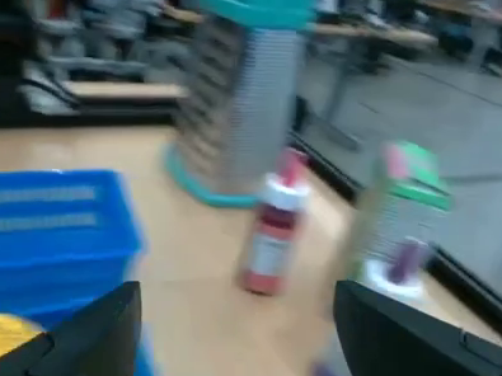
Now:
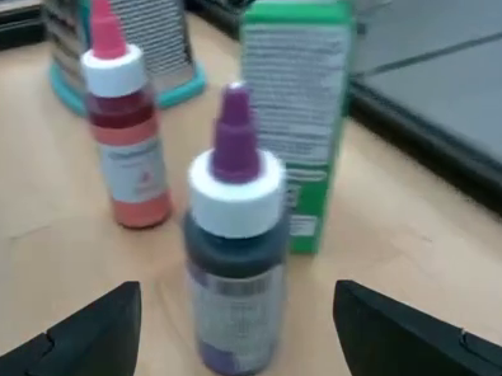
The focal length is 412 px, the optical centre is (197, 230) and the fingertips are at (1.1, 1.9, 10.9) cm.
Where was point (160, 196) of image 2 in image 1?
[279, 275]
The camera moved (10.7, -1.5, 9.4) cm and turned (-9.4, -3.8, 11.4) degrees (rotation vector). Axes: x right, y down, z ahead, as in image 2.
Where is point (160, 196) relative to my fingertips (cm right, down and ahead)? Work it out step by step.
In image 1: (279, 275)
Lens distortion: small
With the camera's turn undone = (279, 275) rotated by (9.4, 3.8, -11.4) degrees = (308, 188)
Disparity in x = 308 - 160 = 148 px
Pixels from centre = 308 - 197 = 111 px
Depth = (focal length · move right - pixels from centre · move ahead) / disparity = (412 · 10.7 - 111 · 9.4) / 148 = (4408.4 - 1043.4) / 148 = 3365 / 148 = 22.7 cm
Right of the camera = (x - centre x) · depth / focal length = (160 - 197) · 22.7 / 412 = -2.0 cm
Down from the camera = (y - centre y) · depth / focal length = (196 - 230) · 22.7 / 412 = -1.9 cm
From the fingertips = (right, down, depth) - fingertips = (-2.0, -1.9, 22.7) - (1.1, 1.9, 10.9) = (-3.1, -3.8, 11.8) cm
Would the fingertips close on that exact spot? no
